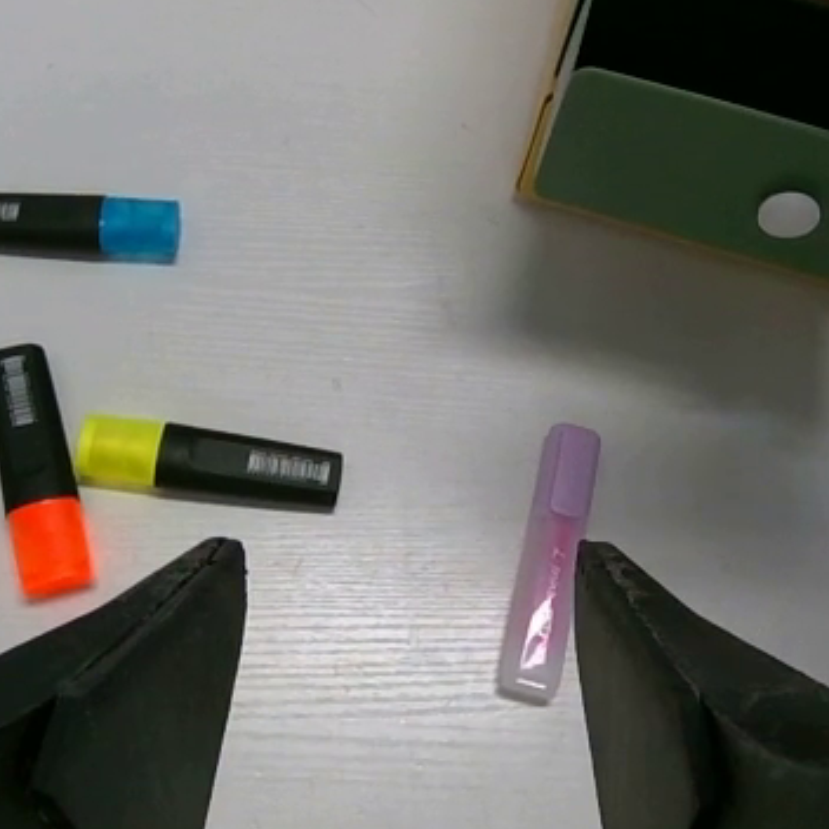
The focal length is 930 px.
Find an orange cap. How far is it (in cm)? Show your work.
Position in the image: (50, 542)
Opposite edges: (42, 500), (60, 593)
Size in pixels = √((60 - 42)² + (593 - 500)²) = 95 px
True size ≈ 3.6 cm
Distance from the camera = focal length × true size / size in pixels = 930 × 3.6 / 95 = 35.2 cm
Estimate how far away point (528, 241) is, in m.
0.453
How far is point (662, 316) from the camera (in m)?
0.448
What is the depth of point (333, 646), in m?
0.362
